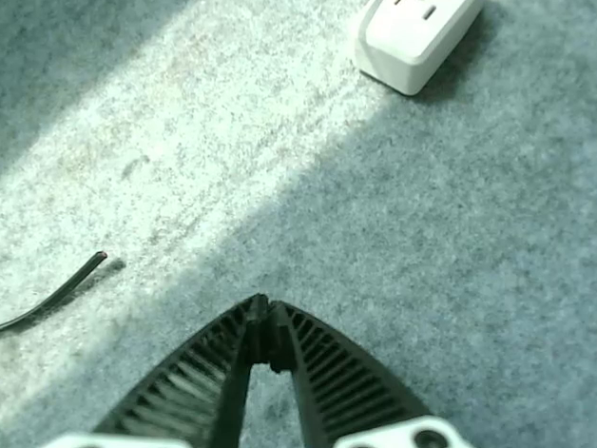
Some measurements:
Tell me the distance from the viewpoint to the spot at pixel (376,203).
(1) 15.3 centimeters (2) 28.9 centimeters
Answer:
(1)
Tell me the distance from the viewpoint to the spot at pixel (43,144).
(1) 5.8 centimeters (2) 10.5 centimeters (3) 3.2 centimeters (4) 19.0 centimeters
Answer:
(4)
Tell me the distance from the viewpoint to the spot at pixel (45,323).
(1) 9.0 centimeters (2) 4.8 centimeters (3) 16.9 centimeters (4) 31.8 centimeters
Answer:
(3)
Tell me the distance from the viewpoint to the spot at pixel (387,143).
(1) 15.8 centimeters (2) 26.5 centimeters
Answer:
(1)
